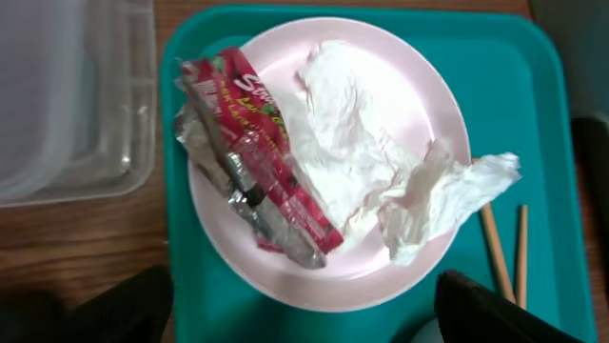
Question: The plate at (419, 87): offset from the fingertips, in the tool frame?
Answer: Using the gripper's own axes, the move from the fingertips to the plate at (419, 87) is 80 mm to the right, 31 mm up and 151 mm forward.

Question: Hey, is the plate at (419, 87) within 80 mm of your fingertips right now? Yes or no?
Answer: No

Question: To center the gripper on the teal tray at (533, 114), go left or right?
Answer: right

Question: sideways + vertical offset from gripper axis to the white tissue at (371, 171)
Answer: Move 46 mm to the right and 23 mm down.

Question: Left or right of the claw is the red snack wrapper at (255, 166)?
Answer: That's left.

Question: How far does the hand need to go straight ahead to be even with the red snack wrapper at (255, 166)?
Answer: 60 mm more.

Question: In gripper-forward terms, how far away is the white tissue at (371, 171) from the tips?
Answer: Around 124 mm to go.

